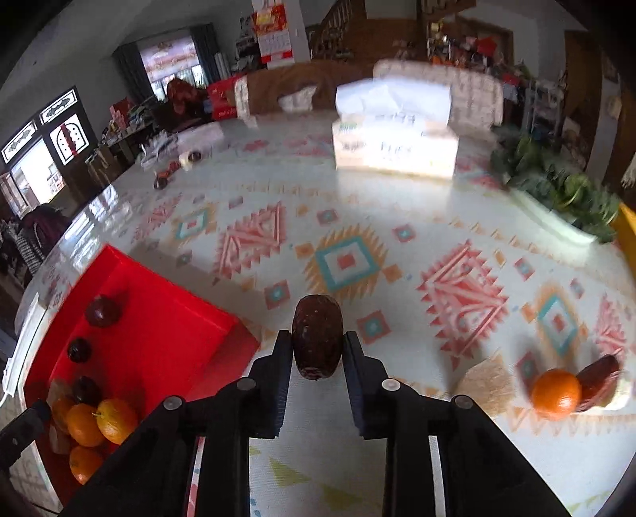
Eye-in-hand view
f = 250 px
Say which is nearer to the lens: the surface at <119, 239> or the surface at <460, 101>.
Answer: The surface at <119, 239>, I think.
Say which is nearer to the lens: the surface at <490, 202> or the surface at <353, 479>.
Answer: The surface at <353, 479>, I think.
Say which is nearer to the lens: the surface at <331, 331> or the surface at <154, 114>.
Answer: The surface at <331, 331>, I think.
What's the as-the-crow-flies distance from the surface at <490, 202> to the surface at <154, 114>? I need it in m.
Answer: About 3.73 m, straight-line.
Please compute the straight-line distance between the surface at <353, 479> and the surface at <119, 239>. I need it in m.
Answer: Roughly 0.40 m in a straight line.
